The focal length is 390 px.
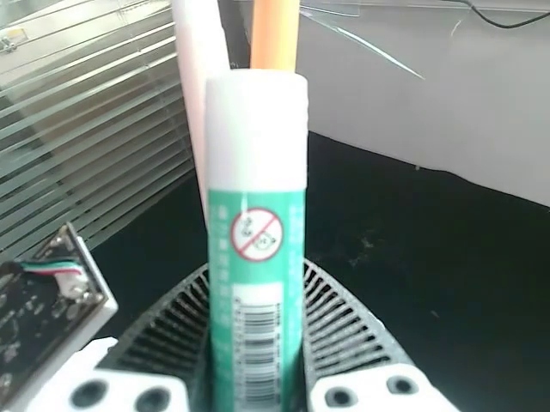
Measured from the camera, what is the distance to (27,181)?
0.571 meters

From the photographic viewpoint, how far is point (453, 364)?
39.3 cm

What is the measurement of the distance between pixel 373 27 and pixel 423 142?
17.4 cm

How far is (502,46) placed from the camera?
0.392 meters

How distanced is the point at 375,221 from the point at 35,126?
1.666 ft

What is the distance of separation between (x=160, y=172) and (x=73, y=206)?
0.505 feet

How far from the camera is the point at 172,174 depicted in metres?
0.731

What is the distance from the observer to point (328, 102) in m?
0.652

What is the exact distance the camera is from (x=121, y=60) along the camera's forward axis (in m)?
0.616

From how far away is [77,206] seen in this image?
0.629 meters

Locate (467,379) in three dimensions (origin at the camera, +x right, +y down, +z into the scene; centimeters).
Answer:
(17.7, 17.0, 37.9)

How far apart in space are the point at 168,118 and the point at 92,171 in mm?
158

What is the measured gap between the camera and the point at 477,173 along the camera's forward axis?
52.4 centimetres

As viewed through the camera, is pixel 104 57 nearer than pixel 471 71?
No

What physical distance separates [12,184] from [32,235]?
3.33 inches

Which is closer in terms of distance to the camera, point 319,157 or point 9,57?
point 9,57

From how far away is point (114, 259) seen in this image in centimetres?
63.1

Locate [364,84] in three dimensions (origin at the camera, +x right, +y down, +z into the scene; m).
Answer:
(0.116, -0.178, 0.567)

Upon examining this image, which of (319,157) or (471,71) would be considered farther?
(319,157)

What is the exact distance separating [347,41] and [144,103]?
352 mm

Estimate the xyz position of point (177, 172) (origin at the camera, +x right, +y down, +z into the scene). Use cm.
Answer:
(-20.5, -6.5, 73.7)
